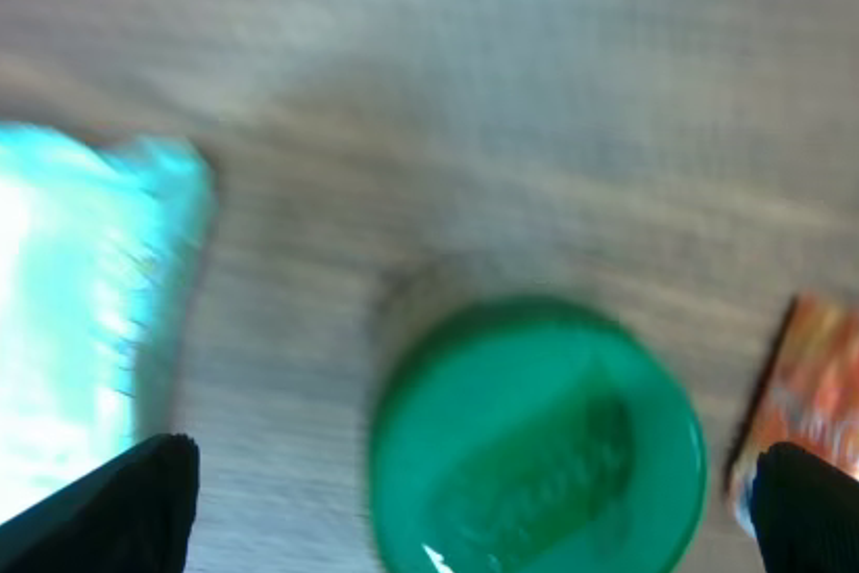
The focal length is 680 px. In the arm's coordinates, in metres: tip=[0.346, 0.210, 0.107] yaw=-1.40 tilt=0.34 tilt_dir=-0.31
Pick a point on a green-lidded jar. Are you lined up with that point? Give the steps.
Green-lidded jar: pixel (538, 457)
Where the gripper would land: (454, 399)
Gap right in the image: about 0.016 m
Gap up in the image: about -0.012 m
Image right, in the arm's axes = (cos(yaw), sin(yaw)) = (cos(-1.40), sin(-1.40)) = (0.170, -0.985)
Image up, in the arm's axes = (-sin(yaw), cos(yaw)) = (0.985, 0.170)
Move = gap right * image right + gap up * image up = 0.016 * (0.170, -0.985) + (-0.012) * (0.985, 0.170) = (-0.009, -0.018) m
New position = tip + move = (0.346, 0.210) + (-0.009, -0.018) = (0.337, 0.192) m
Length of the move = sqrt((-0.009)^2 + (-0.018)^2) = 0.02012 m
Lined up (within 0.02 m)? 0.02012 >= 0.02, so no
